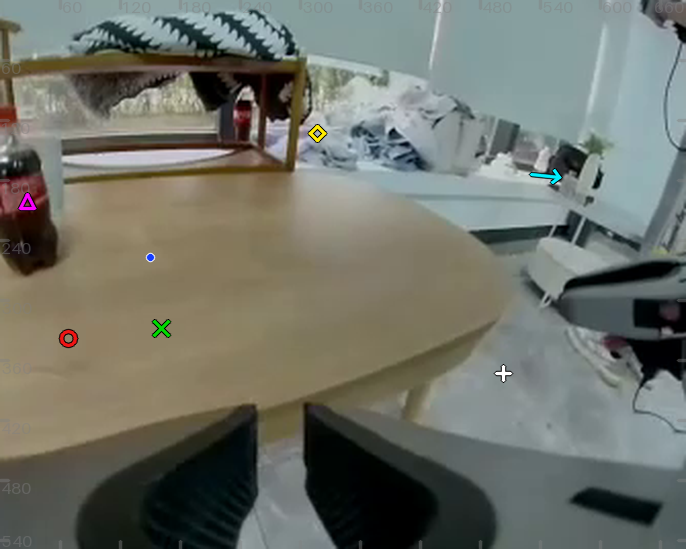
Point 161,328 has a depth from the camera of 8.3in.
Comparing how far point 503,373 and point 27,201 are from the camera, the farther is point 503,373.
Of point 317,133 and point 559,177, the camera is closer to point 317,133.
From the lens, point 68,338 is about 6.9in away.
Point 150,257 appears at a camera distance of 11.2in.
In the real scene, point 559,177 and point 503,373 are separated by 71.4in, point to point.
